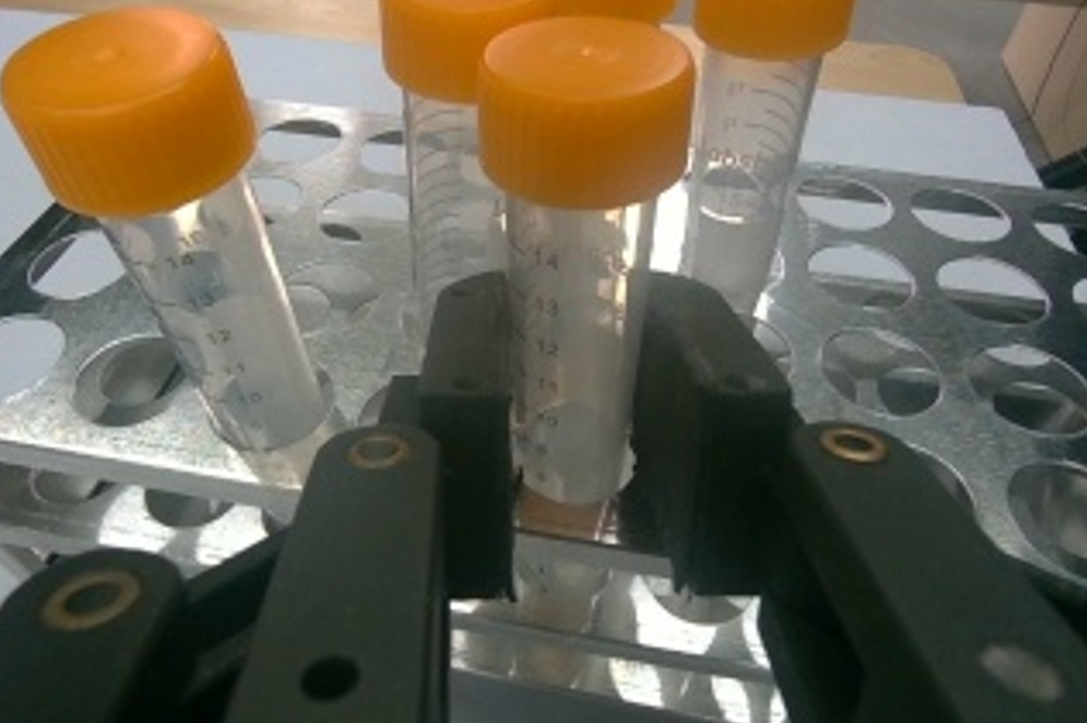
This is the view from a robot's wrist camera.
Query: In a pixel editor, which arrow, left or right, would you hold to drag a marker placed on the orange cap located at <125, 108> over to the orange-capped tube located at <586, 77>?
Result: right
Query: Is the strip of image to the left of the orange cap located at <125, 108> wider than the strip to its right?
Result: no
